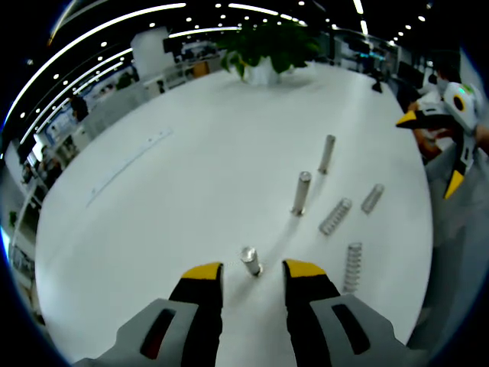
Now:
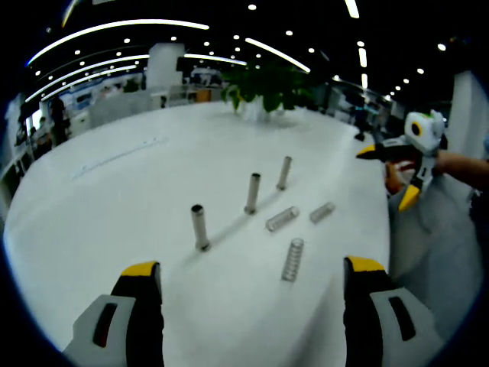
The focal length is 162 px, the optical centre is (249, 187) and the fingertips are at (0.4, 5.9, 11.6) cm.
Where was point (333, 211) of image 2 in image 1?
[382, 193]
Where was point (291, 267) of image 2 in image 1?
[352, 275]
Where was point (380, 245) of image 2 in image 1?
[427, 226]
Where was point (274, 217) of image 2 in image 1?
[327, 217]
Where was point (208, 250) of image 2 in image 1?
[262, 274]
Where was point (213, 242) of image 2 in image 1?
[266, 264]
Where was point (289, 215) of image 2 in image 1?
[341, 210]
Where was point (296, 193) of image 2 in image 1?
[340, 176]
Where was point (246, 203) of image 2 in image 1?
[293, 205]
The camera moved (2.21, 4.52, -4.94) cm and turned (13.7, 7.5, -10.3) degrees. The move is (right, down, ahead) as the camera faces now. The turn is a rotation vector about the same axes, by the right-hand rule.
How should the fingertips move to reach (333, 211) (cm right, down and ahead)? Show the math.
Match in image 1: (382, 193)
Lens distortion: too large to triangulate
Estimated depth: about 24.0 cm
Right of the camera: about 13.9 cm
Down from the camera: about 4.0 cm
Offset = (right, down, depth) - fingertips = (13.9, 4.0, 24.0) - (0.4, 5.9, 11.6) = (13.5, -1.9, 12.4) cm
Is that point where the fingertips would close? no
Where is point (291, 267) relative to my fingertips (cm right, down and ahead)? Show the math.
Match in image 1: (352, 275)
Lens distortion: too large to triangulate
Estimated depth: about 15.6 cm
Right of the camera: about 4.6 cm
Down from the camera: about 8.7 cm
Offset = (right, down, depth) - fingertips = (4.6, 8.7, 15.6) - (0.4, 5.9, 11.6) = (4.2, 2.8, 4.0) cm
Is that point where the fingertips would close? no
